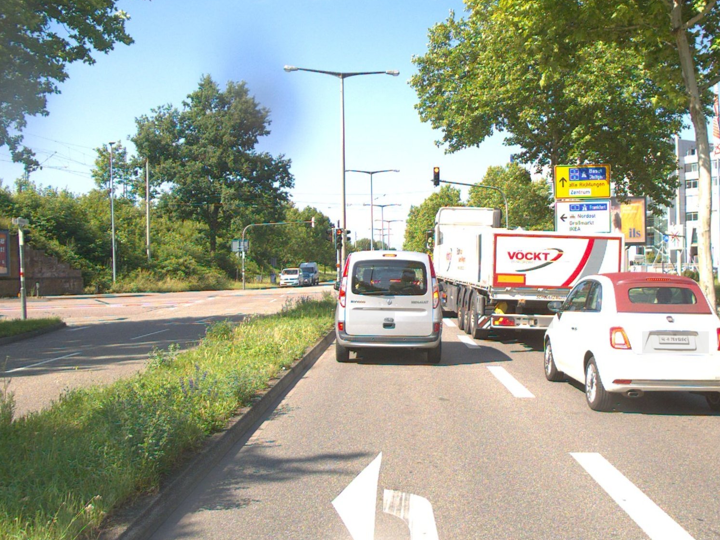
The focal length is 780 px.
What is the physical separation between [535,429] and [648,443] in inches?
41.4

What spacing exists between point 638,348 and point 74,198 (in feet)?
214

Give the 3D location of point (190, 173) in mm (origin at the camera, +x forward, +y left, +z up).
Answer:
(80375, 17269, 9369)

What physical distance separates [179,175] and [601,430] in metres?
76.3

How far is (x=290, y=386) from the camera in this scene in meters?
10.00

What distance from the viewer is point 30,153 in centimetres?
2390

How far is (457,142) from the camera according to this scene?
98.4 ft

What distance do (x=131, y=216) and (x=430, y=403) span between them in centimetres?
6954

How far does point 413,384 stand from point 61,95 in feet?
54.5

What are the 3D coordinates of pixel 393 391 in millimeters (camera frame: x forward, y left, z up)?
(9760, -428, -1459)

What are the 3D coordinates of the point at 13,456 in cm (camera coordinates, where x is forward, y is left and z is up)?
(529, 229, -118)

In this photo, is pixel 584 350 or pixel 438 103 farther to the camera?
pixel 438 103

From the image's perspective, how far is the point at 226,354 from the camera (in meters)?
11.8

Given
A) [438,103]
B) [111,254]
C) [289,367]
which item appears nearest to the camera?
[289,367]

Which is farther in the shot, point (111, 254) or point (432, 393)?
point (111, 254)

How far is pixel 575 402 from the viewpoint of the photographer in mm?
8876

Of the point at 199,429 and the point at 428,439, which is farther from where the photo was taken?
the point at 428,439

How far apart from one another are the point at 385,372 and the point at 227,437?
517 cm

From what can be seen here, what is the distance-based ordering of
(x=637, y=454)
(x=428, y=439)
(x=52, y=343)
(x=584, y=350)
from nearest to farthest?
(x=637, y=454) < (x=428, y=439) < (x=584, y=350) < (x=52, y=343)

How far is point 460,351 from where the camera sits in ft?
48.0

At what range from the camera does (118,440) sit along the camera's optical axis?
4911 millimetres

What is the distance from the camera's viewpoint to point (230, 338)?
45.9ft

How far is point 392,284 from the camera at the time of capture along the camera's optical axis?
12.8 metres
